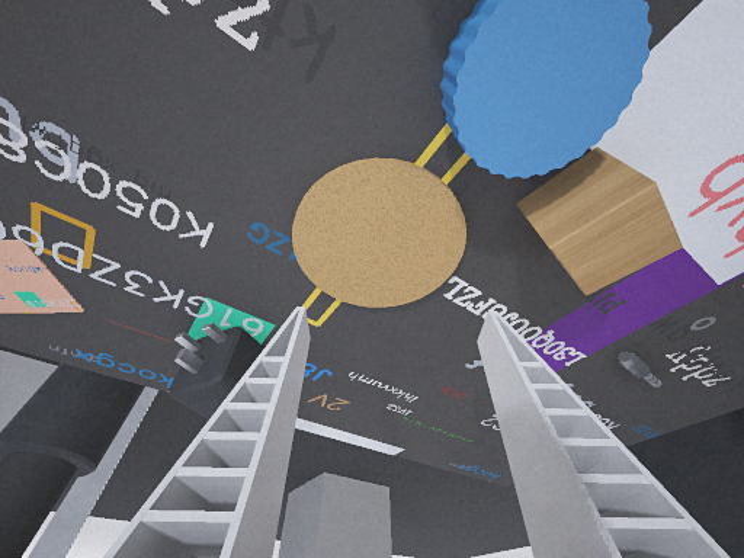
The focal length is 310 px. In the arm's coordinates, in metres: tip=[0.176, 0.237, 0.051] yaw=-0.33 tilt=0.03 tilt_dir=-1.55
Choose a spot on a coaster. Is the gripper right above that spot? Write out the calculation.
Coaster: pixel (378, 233)
Going straight down, the gripper lands at: (388, 238)
Offset right in the image ≈ -0.005 m
Offset up in the image ≈ 0.002 m
Image right, in the arm's axes = (cos(yaw), sin(yaw)) = (cos(-0.33), sin(-0.33)) = (0.946, -0.324)
Image up, in the arm's axes = (-sin(yaw), cos(yaw)) = (0.324, 0.946)
Move = offset right · image right + offset up · image up = -0.005 · (0.946, -0.324) + 0.002 · (0.324, 0.946) = (-0.004, 0.004) m
Target = tip + move = (0.176, 0.237) + (-0.004, 0.004) = (0.172, 0.241) m
Length of the move = √((-0.004)² + 0.004²) = 0.006 m
Lined up (within 0.02 m)? 0.006 < 0.02, so yes
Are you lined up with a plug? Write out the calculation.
Plug: pixel (212, 366)
Going straight down, the gripper lands at: (388, 238)
Offset right in the image ≈ -0.100 m
Offset up in the image ≈ -0.073 m
Image right, in the arm's axes = (cos(yaw), sin(yaw)) = (cos(-0.33), sin(-0.33)) = (0.946, -0.324)
Image up, in the arm's axes = (-sin(yaw), cos(yaw)) = (0.324, 0.946)
Move = offset right · image right + offset up · image up = -0.100 · (0.946, -0.324) + (-0.073) · (0.324, 0.946) = (-0.118, -0.037) m
Target = tip + move = (0.176, 0.237) + (-0.118, -0.037) = (0.058, 0.200) m
Length of the move = √((-0.118)² + (-0.037)²) = 0.124 m
Lined up (within 0.02 m)? 0.124 ≥ 0.02, so no
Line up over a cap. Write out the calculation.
Cap: pixel (542, 79)
Going straight down, the gripper lands at: (388, 238)
Offset right in the image ≈ 0.042 m
Offset up in the image ≈ 0.072 m
Image right, in the arm's axes = (cos(yaw), sin(yaw)) = (cos(-0.33), sin(-0.33)) = (0.946, -0.324)
Image up, in the arm's axes = (-sin(yaw), cos(yaw)) = (0.324, 0.946)
Move = offset right · image right + offset up · image up = 0.042 · (0.946, -0.324) + 0.072 · (0.324, 0.946) = (0.063, 0.055) m
Target = tip + move = (0.176, 0.237) + (0.063, 0.055) = (0.239, 0.292) m
Length of the move = √(0.063² + 0.055²) = 0.084 m
Already lined up (within 0.02 m)? 0.084 ≥ 0.02, so no
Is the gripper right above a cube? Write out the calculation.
Cube: pixel (602, 220)
Going straight down, the gripper lands at: (388, 238)
Offset right in the image ≈ 0.074 m
Offset up in the image ≈ 0.032 m
Image right, in the arm's axes = (cos(yaw), sin(yaw)) = (cos(-0.33), sin(-0.33)) = (0.946, -0.324)
Image up, in the arm's axes = (-sin(yaw), cos(yaw)) = (0.324, 0.946)
Move = offset right · image right + offset up · image up = 0.074 · (0.946, -0.324) + 0.032 · (0.324, 0.946) = (0.080, 0.006) m
Target = tip + move = (0.176, 0.237) + (0.080, 0.006) = (0.256, 0.243) m
Length of the move = √(0.080² + 0.006²) = 0.080 m
Lined up (within 0.02 m)? 0.080 ≥ 0.02, so no
